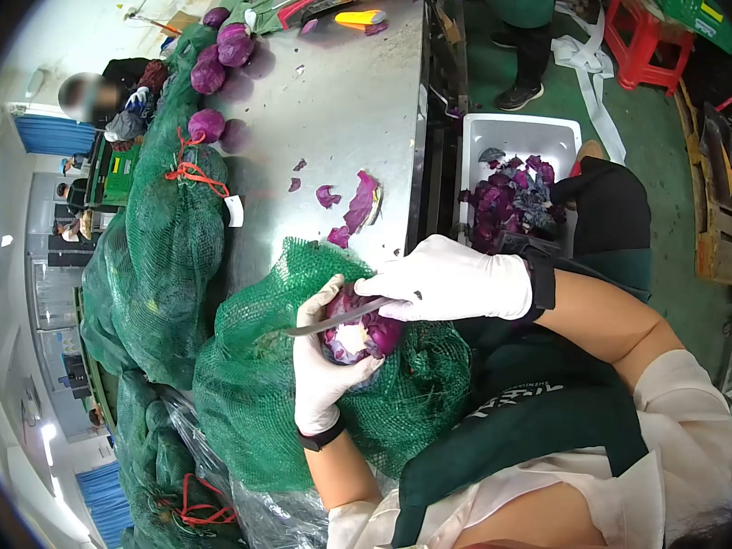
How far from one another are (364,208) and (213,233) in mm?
336

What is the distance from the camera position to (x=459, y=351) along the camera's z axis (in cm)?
39.7

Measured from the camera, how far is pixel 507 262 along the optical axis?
227 mm

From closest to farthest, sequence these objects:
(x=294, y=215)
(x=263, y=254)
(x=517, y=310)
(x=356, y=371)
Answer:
(x=517, y=310)
(x=356, y=371)
(x=294, y=215)
(x=263, y=254)

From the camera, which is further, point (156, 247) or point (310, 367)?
point (156, 247)

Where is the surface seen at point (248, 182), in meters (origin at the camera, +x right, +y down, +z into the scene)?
(-0.258, -0.198, 0.551)

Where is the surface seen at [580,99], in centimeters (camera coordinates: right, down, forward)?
(98.1, -81.0, 82.2)

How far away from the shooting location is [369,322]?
0.29m

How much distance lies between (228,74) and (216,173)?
404 mm

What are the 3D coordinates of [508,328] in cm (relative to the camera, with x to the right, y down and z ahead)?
(26.9, 10.5, 48.0)

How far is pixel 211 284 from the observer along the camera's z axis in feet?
2.07

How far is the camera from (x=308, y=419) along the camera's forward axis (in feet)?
0.99

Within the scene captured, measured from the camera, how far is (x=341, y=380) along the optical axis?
0.939 ft

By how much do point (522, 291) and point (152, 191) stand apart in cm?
63.5

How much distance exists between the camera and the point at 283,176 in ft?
1.61

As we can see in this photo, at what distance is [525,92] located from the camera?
2.851ft

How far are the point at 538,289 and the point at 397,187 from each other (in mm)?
251

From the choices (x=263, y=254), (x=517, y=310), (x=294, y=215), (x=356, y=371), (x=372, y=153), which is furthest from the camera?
(x=263, y=254)

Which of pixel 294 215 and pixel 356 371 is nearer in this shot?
pixel 356 371

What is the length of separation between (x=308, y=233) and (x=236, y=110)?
45.2 cm

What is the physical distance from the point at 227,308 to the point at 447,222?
818 mm

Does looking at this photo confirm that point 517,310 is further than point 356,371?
No

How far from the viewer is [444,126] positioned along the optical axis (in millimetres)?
934
